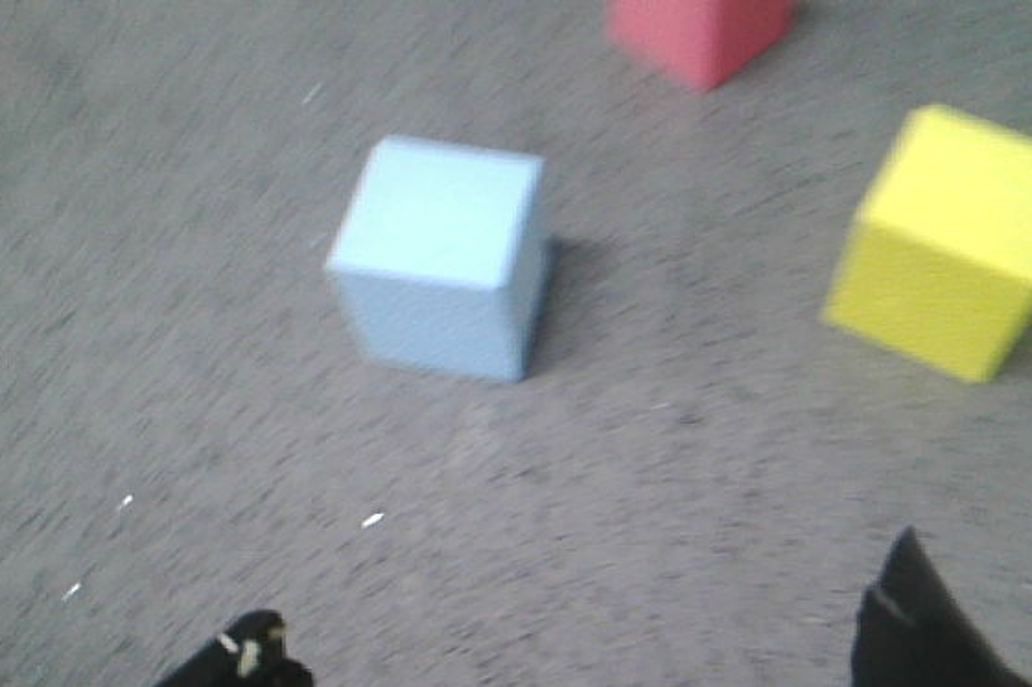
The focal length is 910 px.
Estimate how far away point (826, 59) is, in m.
0.427
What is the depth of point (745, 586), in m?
0.300
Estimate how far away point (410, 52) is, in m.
0.438
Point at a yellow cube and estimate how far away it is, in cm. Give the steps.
Position in the image: (970, 216)
Endpoints: (915, 356), (1004, 128)
Span in pixels = sqrt((1004 - 915)^2 + (356 - 128)^2) = 245 px
True span ≈ 8.3 cm
Distance = focal length * true span / span in pixels = 910 * 8.3 / 245 = 30.8 cm
